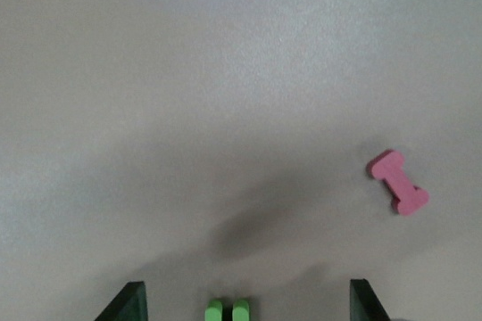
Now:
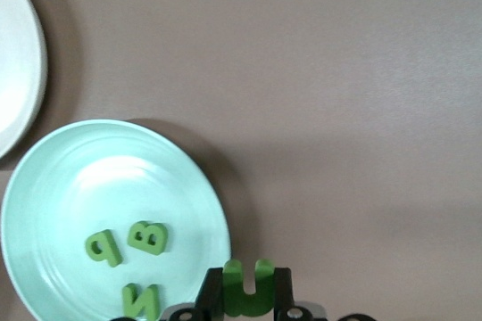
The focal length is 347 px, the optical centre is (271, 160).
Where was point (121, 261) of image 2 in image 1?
out of view
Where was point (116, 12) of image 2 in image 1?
out of view
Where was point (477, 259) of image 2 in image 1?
[141, 275]
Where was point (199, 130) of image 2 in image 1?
out of view
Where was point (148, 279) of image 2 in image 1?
out of view
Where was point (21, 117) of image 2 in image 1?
out of view
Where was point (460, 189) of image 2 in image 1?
[73, 195]
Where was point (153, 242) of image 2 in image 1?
out of view
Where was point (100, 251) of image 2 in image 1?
out of view
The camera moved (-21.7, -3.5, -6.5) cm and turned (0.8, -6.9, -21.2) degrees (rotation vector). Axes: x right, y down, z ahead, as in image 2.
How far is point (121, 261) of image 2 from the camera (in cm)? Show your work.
Same point in image 1: out of view, so can't triangulate
Estimated depth ≈ 29.2 cm
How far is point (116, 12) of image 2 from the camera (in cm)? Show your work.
Same point in image 1: out of view, so can't triangulate
Estimated depth ≈ 27.6 cm
